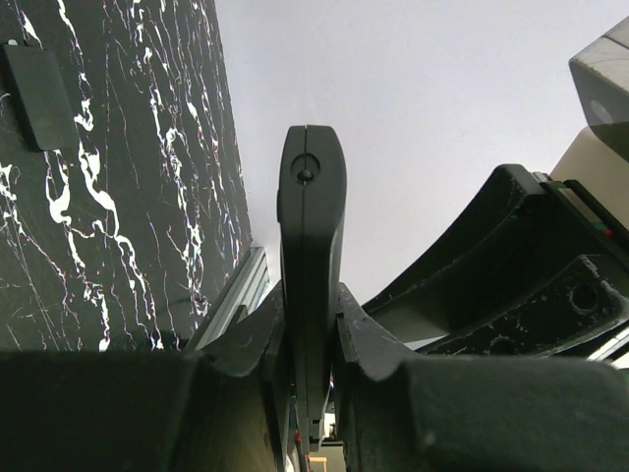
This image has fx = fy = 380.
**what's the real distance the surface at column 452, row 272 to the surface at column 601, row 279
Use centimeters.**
Around 5.5 cm, point to point.

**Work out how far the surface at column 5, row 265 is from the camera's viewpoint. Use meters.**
It's 0.195 m away.

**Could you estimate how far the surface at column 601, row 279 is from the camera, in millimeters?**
The depth is 115 mm.

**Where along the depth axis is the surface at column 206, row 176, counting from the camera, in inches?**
19.5 in, roughly.

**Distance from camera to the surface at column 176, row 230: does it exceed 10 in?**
yes

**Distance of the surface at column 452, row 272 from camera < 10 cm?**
no

